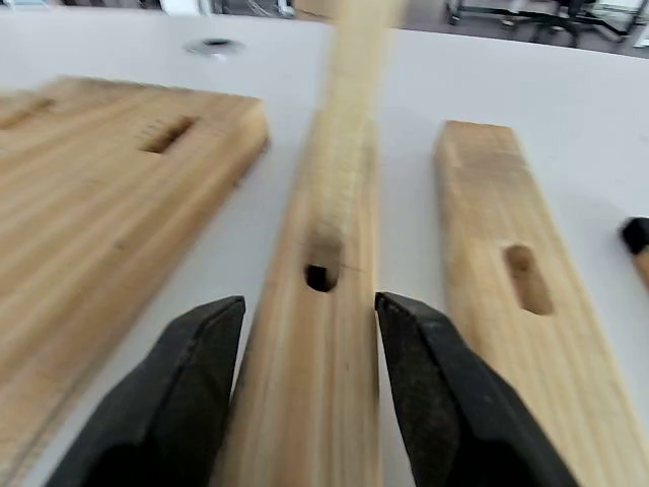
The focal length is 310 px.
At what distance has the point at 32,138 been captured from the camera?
16.0cm

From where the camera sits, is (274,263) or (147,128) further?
(147,128)

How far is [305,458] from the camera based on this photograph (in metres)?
0.07

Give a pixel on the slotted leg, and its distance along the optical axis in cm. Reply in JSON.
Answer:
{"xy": [314, 396], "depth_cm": 8.3}

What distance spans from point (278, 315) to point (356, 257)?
0.04 metres

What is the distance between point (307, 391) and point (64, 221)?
0.375 feet

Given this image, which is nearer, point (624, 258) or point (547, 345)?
point (547, 345)

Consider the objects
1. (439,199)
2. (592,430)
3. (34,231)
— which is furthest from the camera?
(439,199)

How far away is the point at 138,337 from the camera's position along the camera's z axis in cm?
11.2

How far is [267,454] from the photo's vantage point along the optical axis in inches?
2.85

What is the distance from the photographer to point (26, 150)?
153mm

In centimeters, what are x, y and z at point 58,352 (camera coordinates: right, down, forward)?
(-8.1, 2.5, 9.5)

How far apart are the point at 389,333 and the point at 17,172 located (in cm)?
17.9

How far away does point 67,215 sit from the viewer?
0.398ft

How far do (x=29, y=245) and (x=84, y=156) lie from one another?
0.196ft

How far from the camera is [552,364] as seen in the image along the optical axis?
9.3cm

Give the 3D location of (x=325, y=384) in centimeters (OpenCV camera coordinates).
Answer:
(0.2, 3.1, 8.4)

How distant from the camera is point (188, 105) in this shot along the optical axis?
181 millimetres

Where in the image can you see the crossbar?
[355,100]
